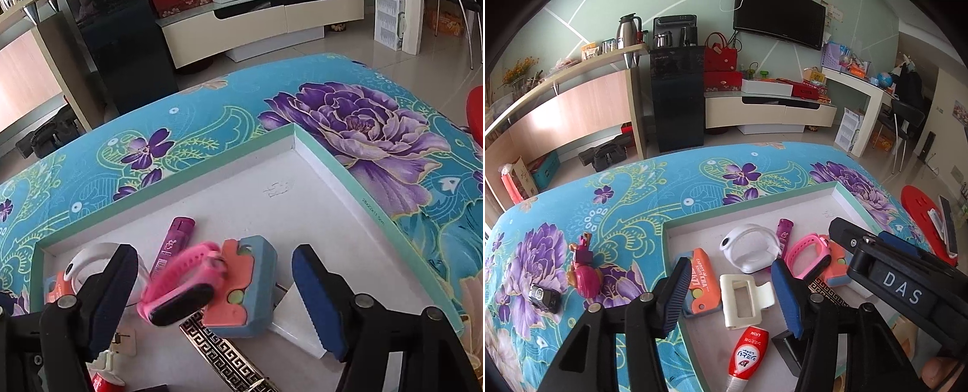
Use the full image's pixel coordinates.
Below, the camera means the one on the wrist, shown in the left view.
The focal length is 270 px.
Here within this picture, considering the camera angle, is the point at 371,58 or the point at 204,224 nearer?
the point at 204,224

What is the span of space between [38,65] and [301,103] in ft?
4.348

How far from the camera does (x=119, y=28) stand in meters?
0.869

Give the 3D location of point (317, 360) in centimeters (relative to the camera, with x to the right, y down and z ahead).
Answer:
(5.2, 10.8, 14.7)

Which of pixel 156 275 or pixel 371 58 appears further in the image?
pixel 371 58

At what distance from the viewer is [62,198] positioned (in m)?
0.273

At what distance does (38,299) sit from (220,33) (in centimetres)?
128.3

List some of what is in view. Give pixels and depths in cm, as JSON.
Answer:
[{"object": "purple lighter", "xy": [175, 241], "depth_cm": 21.0}, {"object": "pink wristband", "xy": [183, 291], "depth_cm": 14.9}]

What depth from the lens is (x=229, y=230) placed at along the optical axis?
220 millimetres

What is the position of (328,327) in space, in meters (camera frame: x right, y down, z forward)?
(0.028, 0.041, 0.072)

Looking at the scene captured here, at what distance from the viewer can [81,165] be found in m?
0.300

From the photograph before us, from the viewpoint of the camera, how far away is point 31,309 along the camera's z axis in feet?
0.540

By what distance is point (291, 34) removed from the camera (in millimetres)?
1304

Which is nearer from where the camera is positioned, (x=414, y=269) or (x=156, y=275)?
(x=414, y=269)

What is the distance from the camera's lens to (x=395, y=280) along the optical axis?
16.7 centimetres

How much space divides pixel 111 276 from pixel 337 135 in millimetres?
250

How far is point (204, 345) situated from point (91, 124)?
1008 mm

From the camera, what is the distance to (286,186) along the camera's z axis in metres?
0.237
